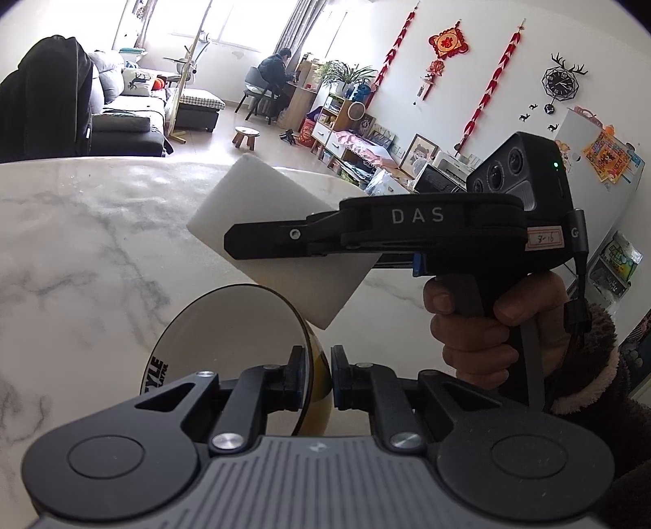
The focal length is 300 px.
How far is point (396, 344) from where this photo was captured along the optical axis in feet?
1.031

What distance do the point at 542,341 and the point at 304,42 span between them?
17.041 feet

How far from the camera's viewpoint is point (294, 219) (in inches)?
6.62

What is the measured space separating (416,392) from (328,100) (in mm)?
3792

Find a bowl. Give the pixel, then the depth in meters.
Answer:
(228, 346), 0.155 meters

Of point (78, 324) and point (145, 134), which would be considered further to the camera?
point (145, 134)

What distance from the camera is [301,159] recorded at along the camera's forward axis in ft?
10.202

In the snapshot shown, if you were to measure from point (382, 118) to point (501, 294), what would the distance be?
3.243 meters

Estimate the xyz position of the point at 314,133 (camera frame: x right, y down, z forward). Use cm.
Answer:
(-3.7, -180.0, 340.5)

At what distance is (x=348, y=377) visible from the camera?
0.329 feet

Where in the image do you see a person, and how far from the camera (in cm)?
(277, 69), 343.0 cm

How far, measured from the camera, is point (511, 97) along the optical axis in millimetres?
1678

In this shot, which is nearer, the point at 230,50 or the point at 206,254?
the point at 206,254

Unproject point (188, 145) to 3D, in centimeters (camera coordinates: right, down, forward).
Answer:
(-115.8, -121.2, 235.6)

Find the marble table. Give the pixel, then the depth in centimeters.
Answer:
(81,244), 24.0 centimeters

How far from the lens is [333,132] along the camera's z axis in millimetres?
3087

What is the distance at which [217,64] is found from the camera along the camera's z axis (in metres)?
3.418

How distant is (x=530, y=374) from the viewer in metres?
0.148

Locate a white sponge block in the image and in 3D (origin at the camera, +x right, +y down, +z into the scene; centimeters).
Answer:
[264,193], at (-3.1, -5.1, 17.1)

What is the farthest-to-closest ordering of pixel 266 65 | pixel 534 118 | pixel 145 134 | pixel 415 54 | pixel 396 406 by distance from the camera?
pixel 266 65, pixel 415 54, pixel 534 118, pixel 145 134, pixel 396 406

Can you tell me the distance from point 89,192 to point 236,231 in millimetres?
303
